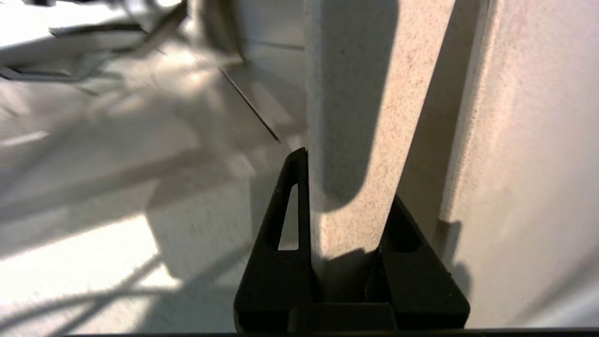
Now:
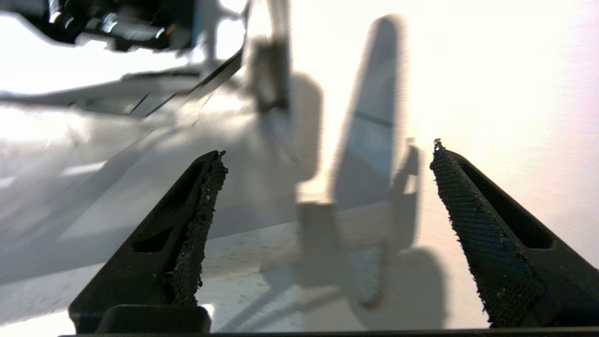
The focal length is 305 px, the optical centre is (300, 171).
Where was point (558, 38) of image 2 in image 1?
out of view
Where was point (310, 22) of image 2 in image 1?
out of view
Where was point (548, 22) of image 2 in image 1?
out of view
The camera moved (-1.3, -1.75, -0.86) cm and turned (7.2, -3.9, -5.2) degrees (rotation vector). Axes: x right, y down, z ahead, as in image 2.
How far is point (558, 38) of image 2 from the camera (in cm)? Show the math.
Same point in image 1: out of view, so can't triangulate
Depth: about 13.9 cm
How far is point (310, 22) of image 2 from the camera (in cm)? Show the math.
Same point in image 1: out of view, so can't triangulate
Depth: about 12.6 cm
